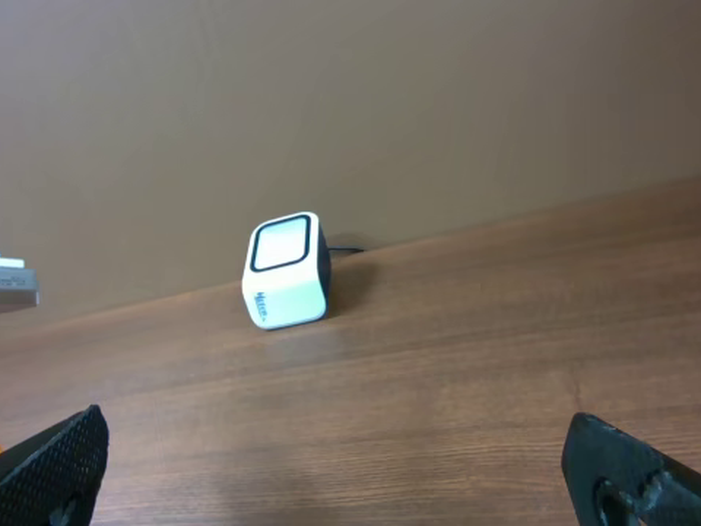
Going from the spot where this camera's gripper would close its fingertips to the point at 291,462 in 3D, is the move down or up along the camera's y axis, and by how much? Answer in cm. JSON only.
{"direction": "down", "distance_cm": 11.2}

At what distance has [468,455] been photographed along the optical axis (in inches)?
12.15

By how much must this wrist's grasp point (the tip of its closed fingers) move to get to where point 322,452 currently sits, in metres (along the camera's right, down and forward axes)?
(-0.018, 0.104, 0.253)

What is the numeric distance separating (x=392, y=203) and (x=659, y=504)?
551mm

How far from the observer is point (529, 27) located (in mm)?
499

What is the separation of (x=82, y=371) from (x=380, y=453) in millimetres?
433

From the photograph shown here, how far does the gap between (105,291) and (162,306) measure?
0.115 m

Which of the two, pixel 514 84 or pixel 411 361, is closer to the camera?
pixel 411 361

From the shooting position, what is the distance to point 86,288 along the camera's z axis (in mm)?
728

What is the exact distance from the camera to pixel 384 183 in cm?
59.8

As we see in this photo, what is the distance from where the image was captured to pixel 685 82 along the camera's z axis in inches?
20.02

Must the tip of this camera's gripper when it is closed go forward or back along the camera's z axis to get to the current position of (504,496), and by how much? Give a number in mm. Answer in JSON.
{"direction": "forward", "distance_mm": 181}

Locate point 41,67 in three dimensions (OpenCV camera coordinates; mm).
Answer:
(-385, -243, 573)

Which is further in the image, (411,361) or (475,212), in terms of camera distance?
(475,212)

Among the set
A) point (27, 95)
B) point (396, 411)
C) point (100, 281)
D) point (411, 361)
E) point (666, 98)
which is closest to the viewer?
point (396, 411)

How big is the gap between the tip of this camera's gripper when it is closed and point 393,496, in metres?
0.234

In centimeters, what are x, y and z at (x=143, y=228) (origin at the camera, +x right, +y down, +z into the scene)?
(-29.5, -4.9, 66.6)

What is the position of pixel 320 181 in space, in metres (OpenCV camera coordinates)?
(-0.039, -0.104, 0.605)

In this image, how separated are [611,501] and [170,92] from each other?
24.05 inches

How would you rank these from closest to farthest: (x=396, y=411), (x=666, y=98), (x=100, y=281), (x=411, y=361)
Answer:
(x=396, y=411), (x=411, y=361), (x=666, y=98), (x=100, y=281)

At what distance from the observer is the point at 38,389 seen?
1.870ft

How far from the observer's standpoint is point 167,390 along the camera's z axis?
1.583 ft

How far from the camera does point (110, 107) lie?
58.8 cm

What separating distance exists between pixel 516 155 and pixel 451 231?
11.9cm

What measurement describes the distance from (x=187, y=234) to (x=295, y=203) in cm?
16.7

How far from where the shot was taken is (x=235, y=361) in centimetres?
49.2

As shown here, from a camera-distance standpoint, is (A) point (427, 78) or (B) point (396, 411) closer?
(B) point (396, 411)
